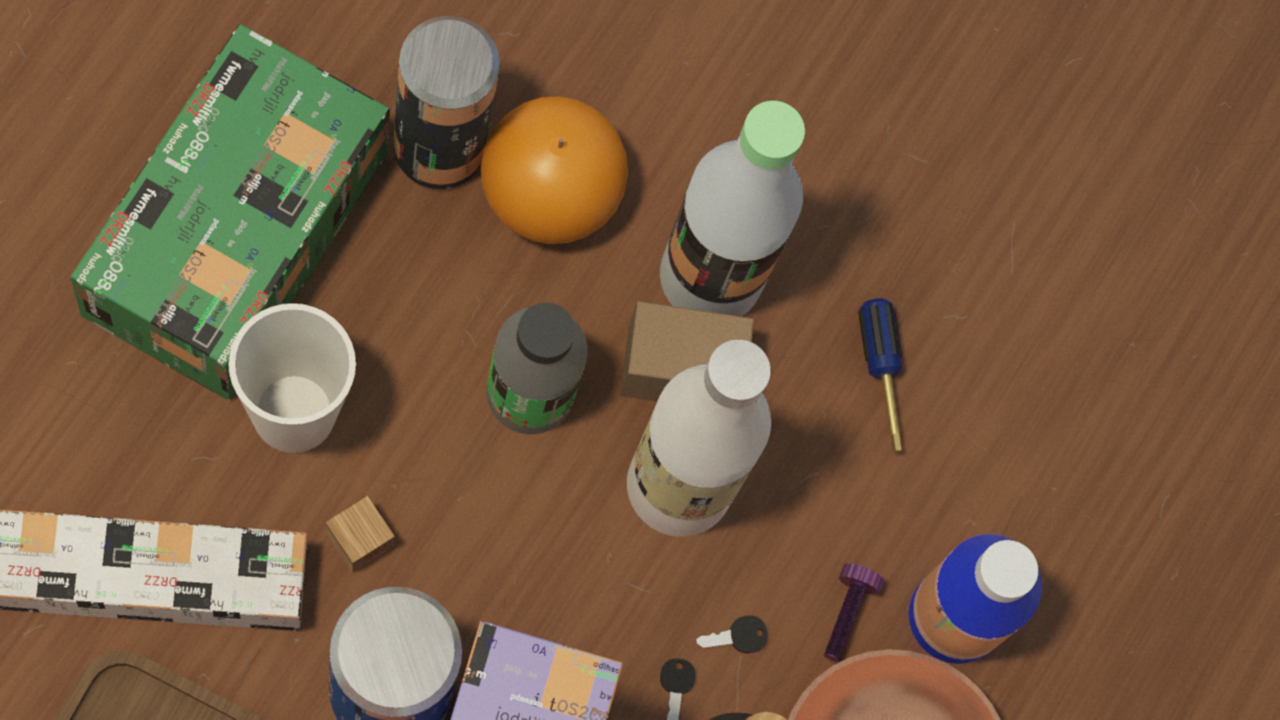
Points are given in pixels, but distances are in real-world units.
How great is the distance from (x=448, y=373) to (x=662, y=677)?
0.21m

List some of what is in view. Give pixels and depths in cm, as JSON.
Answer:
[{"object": "can", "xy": [444, 101], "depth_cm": 146.2}]

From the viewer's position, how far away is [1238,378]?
5.281 ft

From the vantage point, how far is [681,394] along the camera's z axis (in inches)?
55.02

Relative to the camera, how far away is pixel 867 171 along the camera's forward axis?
5.317 ft

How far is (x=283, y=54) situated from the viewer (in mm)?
1524

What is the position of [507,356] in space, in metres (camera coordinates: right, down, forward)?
(-0.070, -0.002, 1.468)

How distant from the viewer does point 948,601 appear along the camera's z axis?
146.1cm

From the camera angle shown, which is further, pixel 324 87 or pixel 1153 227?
pixel 1153 227

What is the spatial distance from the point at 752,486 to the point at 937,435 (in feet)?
0.37

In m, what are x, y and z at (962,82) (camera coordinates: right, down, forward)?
(0.191, -0.165, 1.643)

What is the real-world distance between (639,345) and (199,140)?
0.867ft

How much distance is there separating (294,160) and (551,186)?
14.1 cm

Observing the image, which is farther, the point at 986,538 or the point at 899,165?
the point at 899,165

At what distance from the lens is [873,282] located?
1.60 meters

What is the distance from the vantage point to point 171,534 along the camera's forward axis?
4.841ft

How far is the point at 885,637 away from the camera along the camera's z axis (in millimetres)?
1543
